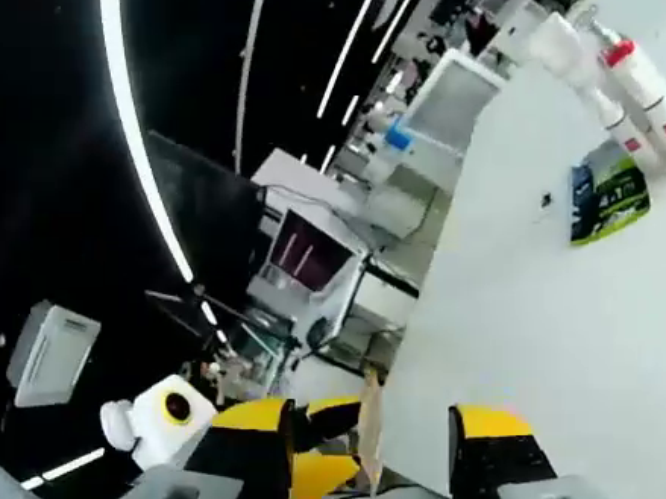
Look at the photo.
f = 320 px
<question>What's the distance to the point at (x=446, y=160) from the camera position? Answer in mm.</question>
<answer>Approximately 2819 millimeters.</answer>
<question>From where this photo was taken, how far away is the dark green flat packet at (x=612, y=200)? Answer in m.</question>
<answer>Approximately 0.244 meters.</answer>
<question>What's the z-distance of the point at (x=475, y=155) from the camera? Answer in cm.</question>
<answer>Approximately 83.0 centimeters.</answer>
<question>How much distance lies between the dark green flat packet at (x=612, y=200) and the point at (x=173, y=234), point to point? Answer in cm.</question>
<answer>Approximately 346.7 centimeters.</answer>
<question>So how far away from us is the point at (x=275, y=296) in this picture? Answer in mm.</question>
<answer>Approximately 5853 millimeters.</answer>
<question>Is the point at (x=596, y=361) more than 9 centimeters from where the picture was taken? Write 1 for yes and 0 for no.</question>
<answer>1</answer>
